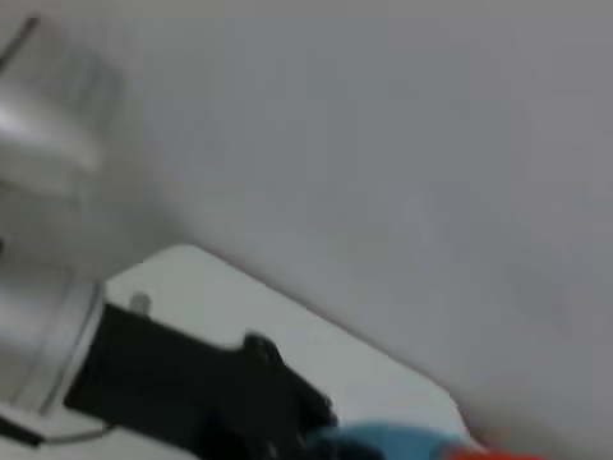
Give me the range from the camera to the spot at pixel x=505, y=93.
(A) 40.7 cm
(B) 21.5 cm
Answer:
(A) 40.7 cm
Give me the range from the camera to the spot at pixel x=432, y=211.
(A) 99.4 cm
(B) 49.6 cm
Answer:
(B) 49.6 cm
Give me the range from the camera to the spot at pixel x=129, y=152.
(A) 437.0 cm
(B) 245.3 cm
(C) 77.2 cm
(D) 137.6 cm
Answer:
(C) 77.2 cm
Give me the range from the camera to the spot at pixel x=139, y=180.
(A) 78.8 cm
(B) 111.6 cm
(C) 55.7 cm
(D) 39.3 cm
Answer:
(A) 78.8 cm
